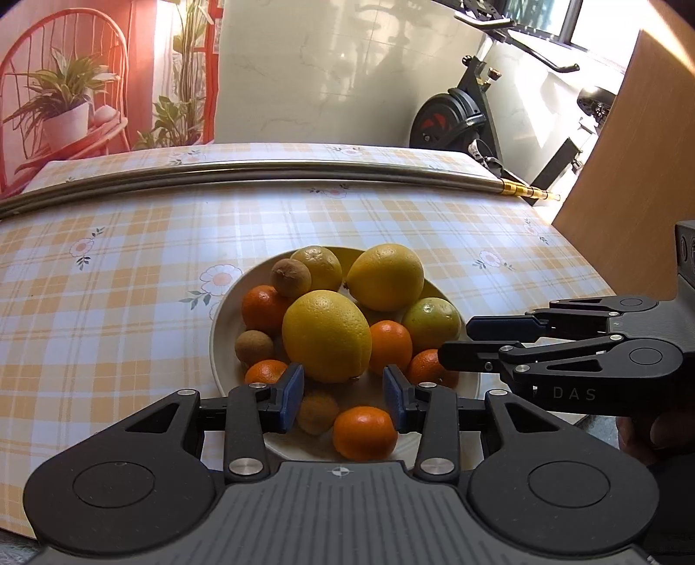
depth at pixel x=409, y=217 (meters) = 0.40
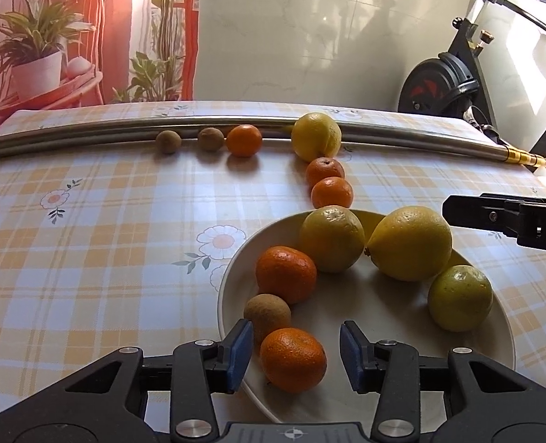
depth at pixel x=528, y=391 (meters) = 0.06
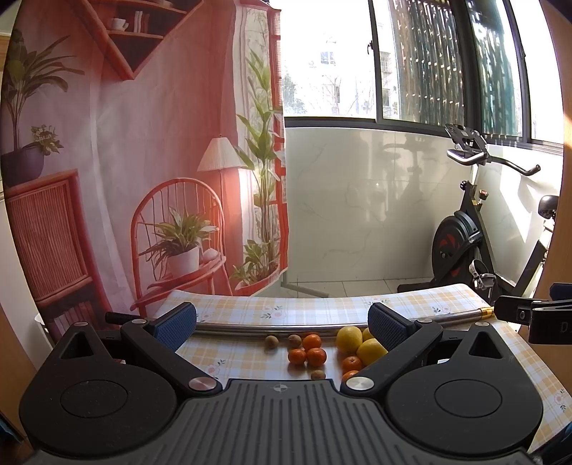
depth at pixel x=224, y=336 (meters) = 0.56
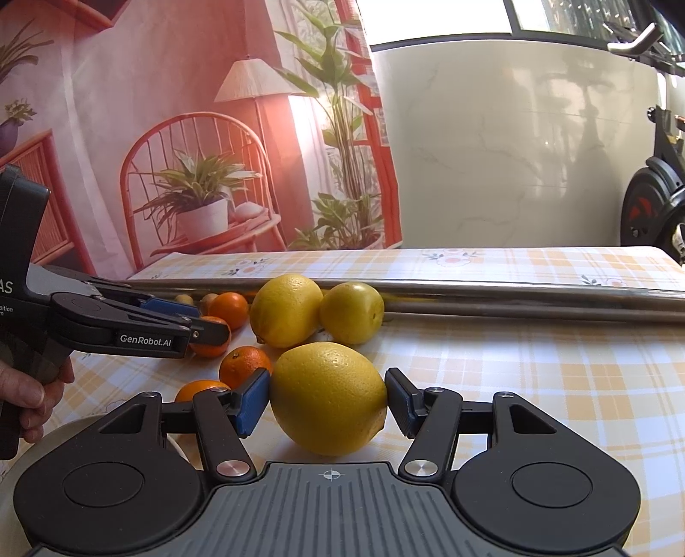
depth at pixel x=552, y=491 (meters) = 0.04
